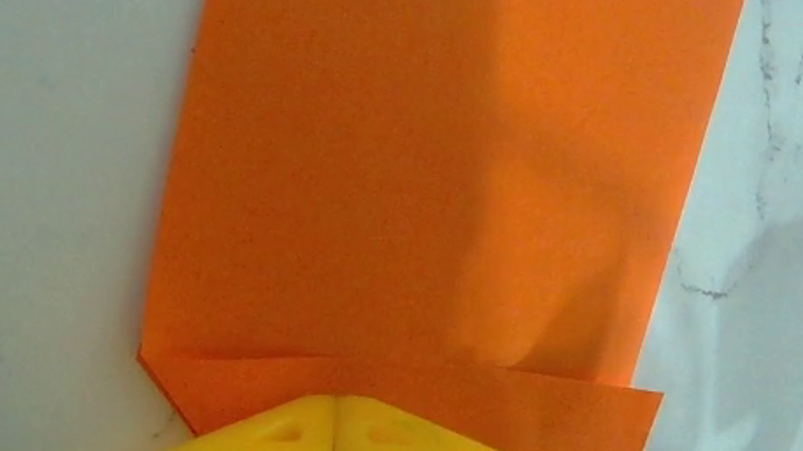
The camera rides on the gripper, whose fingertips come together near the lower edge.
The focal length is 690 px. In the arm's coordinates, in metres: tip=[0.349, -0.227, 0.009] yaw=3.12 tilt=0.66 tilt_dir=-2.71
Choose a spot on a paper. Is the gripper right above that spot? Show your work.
Paper: pixel (470, 100)
Where the gripper would land: (334, 434)
Error right in the image ~ 0.022 m
Error up in the image ~ 0.044 m
Image right, in the arm's axes = (cos(yaw), sin(yaw)) = (cos(3.12), sin(3.12)) = (-1.000, 0.022)
Image up, in the arm's axes = (-sin(yaw), cos(yaw)) = (-0.022, -1.000)
Move = error right * image right + error up * image up = 0.022 * (-1.000, 0.022) + 0.044 * (-0.022, -1.000) = (-0.023, -0.044) m
New position = tip + move = (0.349, -0.227) + (-0.023, -0.044) = (0.326, -0.271) m
Length of the move = sqrt((-0.023)**2 + (-0.044)**2) = 0.050 m
Lined up (within 0.02 m)? 0.050 >= 0.02, so no
